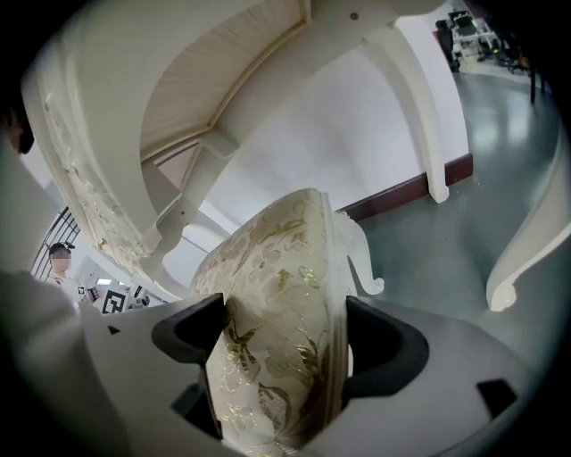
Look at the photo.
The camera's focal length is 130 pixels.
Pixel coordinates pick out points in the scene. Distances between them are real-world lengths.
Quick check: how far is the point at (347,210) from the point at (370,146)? 266 mm.
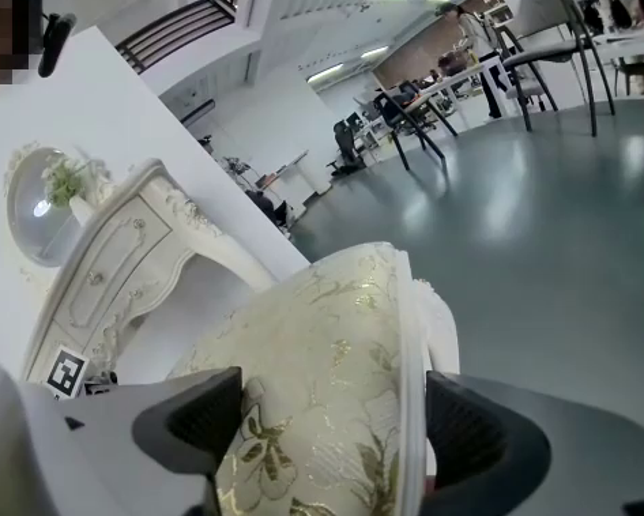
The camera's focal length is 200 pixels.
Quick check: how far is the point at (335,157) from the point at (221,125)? 2008 mm.
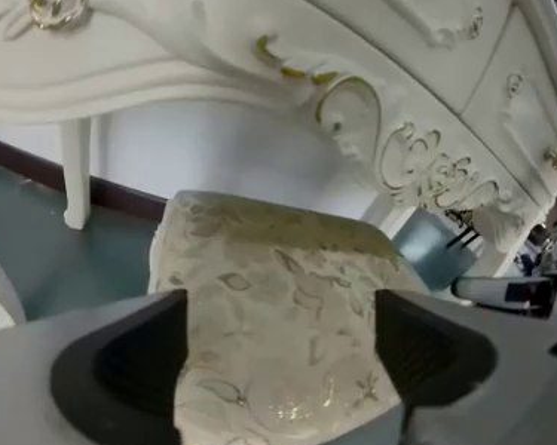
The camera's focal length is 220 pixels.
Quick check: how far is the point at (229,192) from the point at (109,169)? 356 mm.
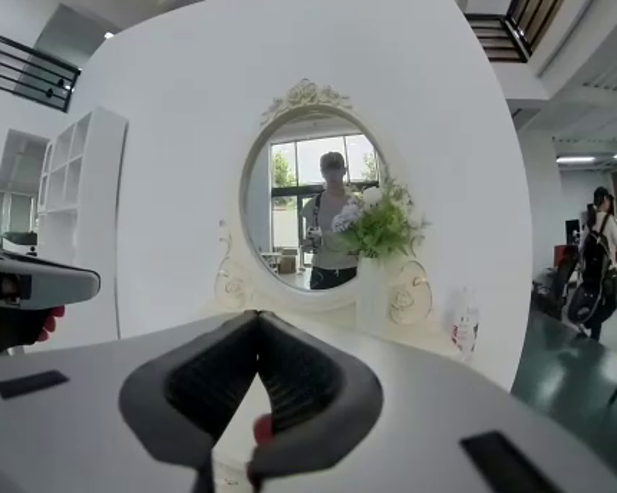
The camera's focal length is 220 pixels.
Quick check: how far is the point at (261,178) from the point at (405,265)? 500 mm.
